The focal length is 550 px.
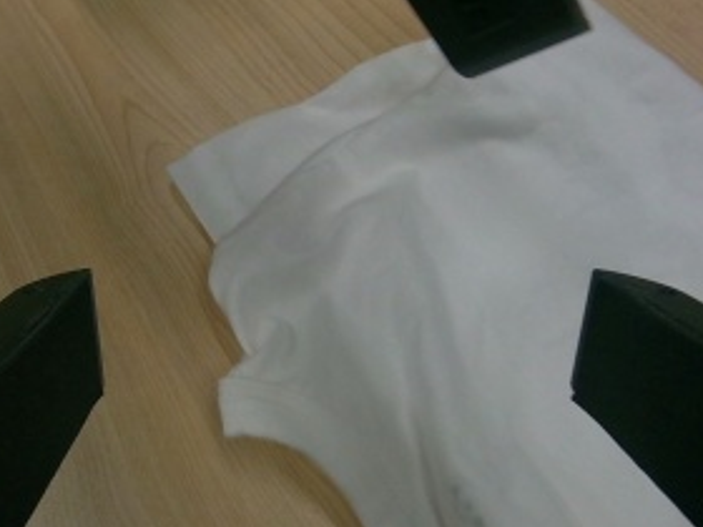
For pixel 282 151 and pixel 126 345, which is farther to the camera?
pixel 282 151

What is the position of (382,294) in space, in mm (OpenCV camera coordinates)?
(11, 11, 200)

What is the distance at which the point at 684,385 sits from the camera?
79mm

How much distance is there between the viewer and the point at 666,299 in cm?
8.9

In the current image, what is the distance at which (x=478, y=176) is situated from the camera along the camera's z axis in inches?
8.93

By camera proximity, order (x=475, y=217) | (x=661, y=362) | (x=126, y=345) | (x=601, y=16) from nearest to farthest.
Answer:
(x=661, y=362), (x=126, y=345), (x=475, y=217), (x=601, y=16)

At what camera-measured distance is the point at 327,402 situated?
7.11 inches

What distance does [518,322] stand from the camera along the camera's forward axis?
198 mm

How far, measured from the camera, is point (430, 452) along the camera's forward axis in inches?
6.92

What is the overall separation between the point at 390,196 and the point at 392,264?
3.0 centimetres

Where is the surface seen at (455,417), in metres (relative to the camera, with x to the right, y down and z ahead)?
(0.033, 0.050, 0.181)

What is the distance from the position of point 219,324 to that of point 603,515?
0.133 meters

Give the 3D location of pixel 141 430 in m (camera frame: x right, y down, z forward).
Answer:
(-0.069, 0.055, 0.172)

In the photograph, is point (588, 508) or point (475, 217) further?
point (475, 217)

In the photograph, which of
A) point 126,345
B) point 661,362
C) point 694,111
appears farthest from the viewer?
point 694,111

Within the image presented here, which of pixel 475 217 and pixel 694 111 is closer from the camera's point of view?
pixel 475 217

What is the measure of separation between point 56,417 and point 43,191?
0.168 metres

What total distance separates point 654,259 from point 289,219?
0.135 m

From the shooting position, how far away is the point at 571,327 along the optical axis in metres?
0.198

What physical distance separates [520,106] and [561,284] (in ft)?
0.282

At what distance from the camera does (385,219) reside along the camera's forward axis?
0.704 feet

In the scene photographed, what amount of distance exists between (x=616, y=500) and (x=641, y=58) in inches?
7.67

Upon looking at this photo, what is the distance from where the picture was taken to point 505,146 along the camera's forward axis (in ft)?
0.769
